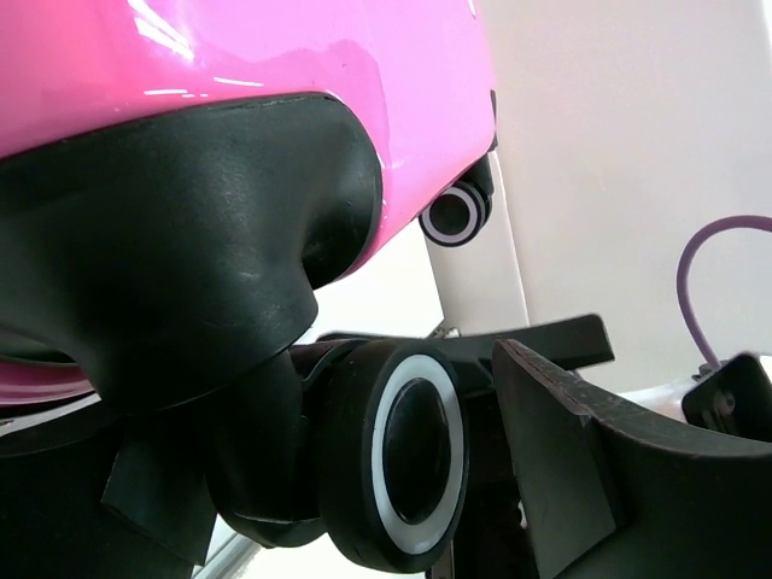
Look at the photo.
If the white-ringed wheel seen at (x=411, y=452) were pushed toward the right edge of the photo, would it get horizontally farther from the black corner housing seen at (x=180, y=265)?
yes

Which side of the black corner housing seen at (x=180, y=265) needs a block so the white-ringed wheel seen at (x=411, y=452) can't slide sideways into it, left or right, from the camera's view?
right

